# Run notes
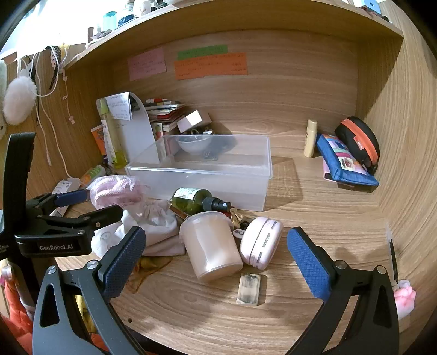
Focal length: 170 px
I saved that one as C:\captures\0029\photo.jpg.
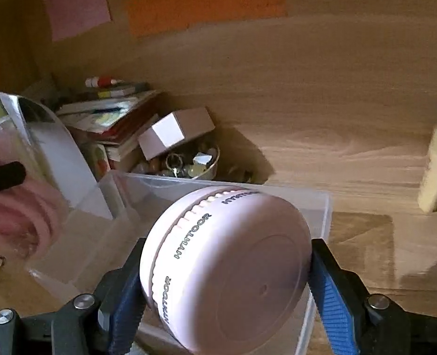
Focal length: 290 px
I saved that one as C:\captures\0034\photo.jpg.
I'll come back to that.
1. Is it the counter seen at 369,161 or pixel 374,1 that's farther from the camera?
the counter seen at 369,161
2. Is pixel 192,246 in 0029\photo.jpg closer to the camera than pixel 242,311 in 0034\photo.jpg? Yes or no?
no
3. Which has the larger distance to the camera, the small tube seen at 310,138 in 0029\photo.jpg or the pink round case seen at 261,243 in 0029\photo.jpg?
the small tube
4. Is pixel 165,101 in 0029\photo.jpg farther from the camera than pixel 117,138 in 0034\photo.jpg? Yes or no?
yes
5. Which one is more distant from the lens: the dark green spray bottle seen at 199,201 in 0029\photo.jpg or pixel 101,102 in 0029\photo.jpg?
pixel 101,102 in 0029\photo.jpg
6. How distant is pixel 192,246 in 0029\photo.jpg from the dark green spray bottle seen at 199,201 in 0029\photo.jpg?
73 millimeters
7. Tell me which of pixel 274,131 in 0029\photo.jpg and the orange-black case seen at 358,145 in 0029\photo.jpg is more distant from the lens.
pixel 274,131 in 0029\photo.jpg
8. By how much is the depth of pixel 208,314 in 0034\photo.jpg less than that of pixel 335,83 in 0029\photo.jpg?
227 millimeters
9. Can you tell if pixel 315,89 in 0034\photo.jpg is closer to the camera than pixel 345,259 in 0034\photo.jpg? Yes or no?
no
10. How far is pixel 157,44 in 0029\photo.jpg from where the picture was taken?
349 millimeters
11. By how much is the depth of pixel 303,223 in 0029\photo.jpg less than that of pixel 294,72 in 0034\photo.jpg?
62 millimeters
